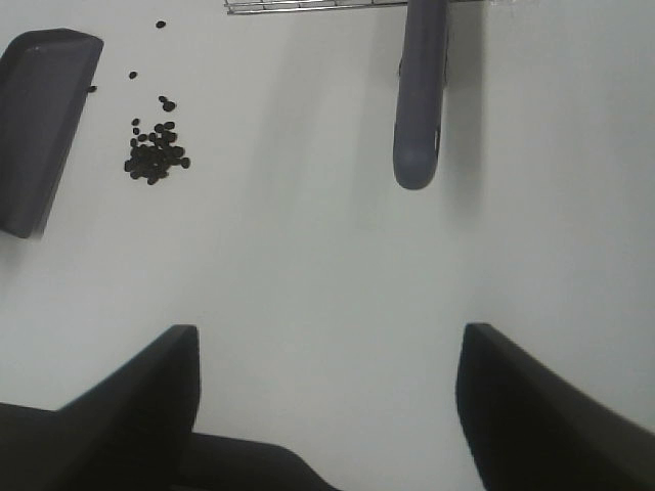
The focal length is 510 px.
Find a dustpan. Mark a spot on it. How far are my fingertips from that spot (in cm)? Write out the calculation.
Where the fingertips would meet: pixel (328, 360), depth ≈ 12.0 cm
Dustpan: pixel (42, 114), depth ≈ 52.4 cm
Ahead = object depth − fingertip depth = 52.4 − 12.0 = 40.4 cm
Right of the fingertips ≈ -28.9 cm
Down from the fingertips ≈ -14.7 cm
Distance = √(ahead² + right² + down²) = √(40.4² + (-28.9)² + (-14.7)²) = 51.8 cm
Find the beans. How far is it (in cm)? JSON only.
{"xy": [156, 160], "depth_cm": 48.8}
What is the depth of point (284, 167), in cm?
46.3
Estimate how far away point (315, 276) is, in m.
0.428
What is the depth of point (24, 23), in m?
0.570
